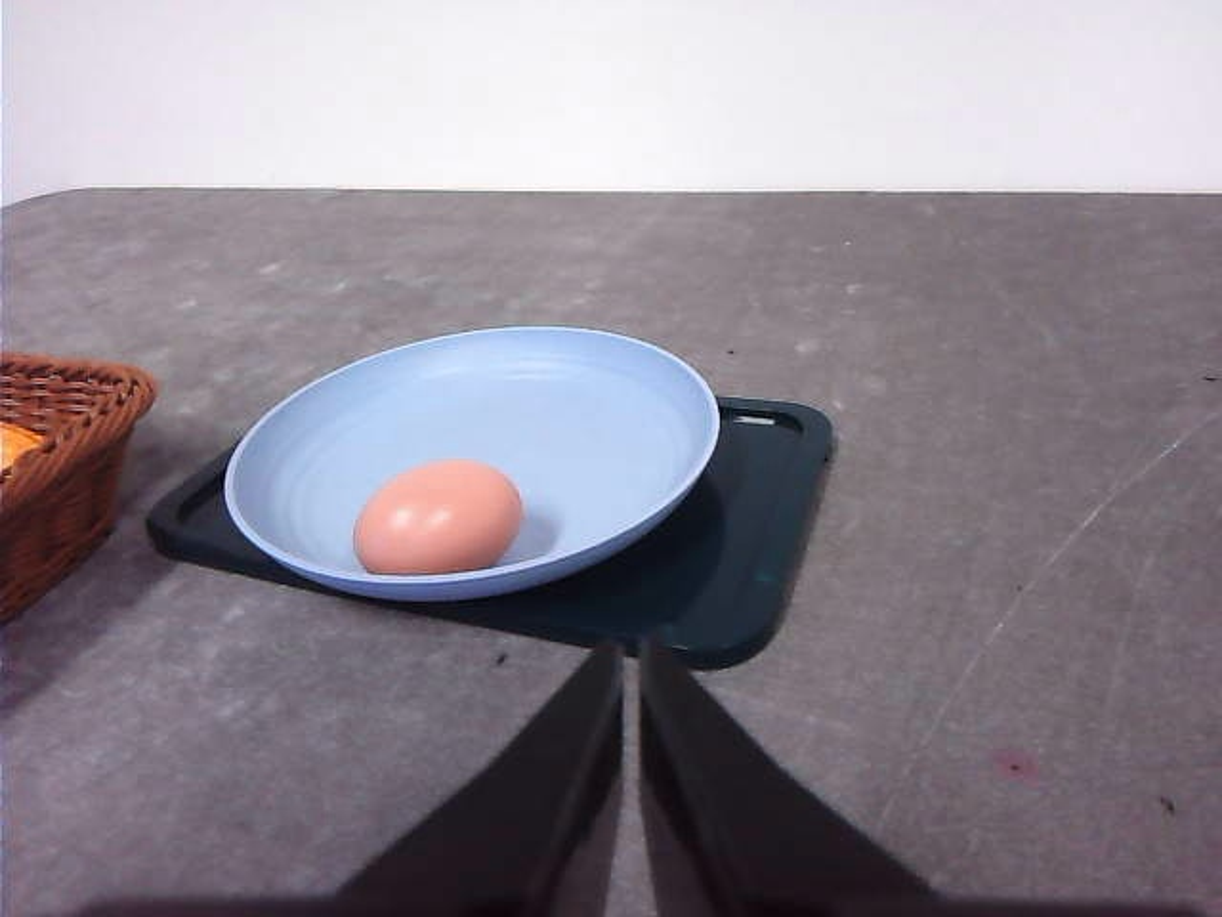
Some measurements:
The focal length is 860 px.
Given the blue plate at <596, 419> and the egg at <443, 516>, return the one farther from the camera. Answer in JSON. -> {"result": "blue plate"}
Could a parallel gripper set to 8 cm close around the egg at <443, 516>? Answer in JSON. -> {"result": true}
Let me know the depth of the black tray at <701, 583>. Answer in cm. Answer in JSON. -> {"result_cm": 30.4}
